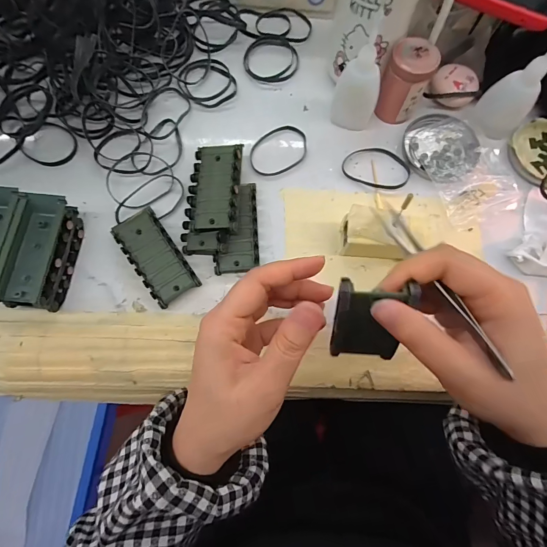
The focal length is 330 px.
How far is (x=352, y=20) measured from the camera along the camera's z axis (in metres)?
0.309

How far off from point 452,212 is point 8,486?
0.728m

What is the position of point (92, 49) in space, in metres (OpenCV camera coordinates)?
(-0.182, -0.225, 0.338)

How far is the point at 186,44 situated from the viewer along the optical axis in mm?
373

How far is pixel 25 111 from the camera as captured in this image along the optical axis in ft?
1.245

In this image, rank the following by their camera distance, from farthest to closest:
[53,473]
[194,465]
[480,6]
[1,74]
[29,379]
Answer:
[53,473]
[1,74]
[480,6]
[29,379]
[194,465]

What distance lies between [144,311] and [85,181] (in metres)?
0.157

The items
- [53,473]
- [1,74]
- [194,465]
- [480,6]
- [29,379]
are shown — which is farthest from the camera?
[53,473]

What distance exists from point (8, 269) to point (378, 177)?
35.8 centimetres

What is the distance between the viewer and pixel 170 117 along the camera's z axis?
361 millimetres

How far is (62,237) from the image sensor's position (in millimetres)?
298

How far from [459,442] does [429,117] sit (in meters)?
0.325

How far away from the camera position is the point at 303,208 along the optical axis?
1.095 ft

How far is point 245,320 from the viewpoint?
0.198 meters

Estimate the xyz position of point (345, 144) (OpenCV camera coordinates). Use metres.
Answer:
(0.079, -0.140, 0.359)

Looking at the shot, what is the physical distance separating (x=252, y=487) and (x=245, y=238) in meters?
0.201

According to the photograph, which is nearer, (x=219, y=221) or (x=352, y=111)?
(x=219, y=221)

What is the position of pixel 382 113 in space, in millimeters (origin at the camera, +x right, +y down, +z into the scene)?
(120, -176, 364)

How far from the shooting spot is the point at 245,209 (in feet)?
1.048

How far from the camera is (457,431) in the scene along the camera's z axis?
227mm

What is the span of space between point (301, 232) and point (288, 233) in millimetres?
13

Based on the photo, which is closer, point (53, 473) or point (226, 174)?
point (226, 174)
